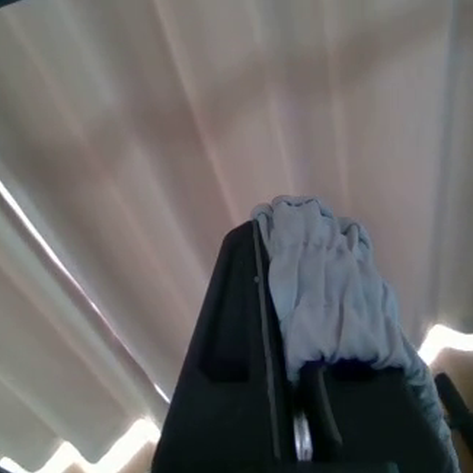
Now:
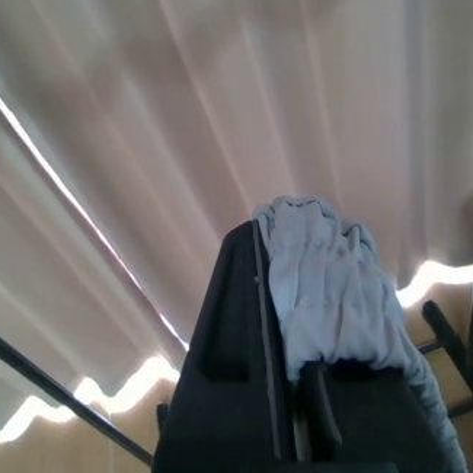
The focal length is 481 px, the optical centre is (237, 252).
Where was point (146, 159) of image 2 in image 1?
[148, 226]
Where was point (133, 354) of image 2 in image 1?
[119, 416]
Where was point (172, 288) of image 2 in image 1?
[167, 355]
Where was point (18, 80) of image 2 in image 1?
[8, 144]
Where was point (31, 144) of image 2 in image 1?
[19, 212]
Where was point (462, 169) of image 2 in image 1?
out of view
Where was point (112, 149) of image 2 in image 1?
[111, 214]
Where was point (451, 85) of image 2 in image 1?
out of view
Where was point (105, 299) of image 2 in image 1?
[93, 363]
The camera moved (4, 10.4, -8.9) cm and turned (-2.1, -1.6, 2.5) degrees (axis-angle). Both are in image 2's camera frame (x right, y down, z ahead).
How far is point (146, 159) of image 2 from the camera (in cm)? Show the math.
Match in image 1: (148, 226)
Lens distortion: small
Corrected for the turn = (148, 226) rotated by (2.1, 1.6, -2.5) degrees = (160, 212)
Parallax in y = 212 - 159 = 53 px
Pixels from centre = 212 - 252 = -40 px
Depth = (focal length × move down - pixels from centre × move ahead) / parallax = (481 × 10.4 - (-40) × (-8.9)) / 53 = (5002.4 - 356) / 53 = 4646.4 / 53 = 87.7 cm
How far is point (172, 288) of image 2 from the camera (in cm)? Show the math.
Match in image 1: (167, 355)
Lens distortion: small
Corrected for the turn = (167, 355) rotated by (2.1, 1.6, -2.5) degrees = (185, 339)
Parallax in y = 339 - 288 = 51 px
Pixels from centre = 339 - 252 = 87 px
Depth = (focal length × move down - pixels from centre × move ahead) / parallax = (481 × 10.4 - 87 × (-8.9)) / 51 = (5002.4 - (-774.3)) / 51 = 5776.7 / 51 = 113.3 cm
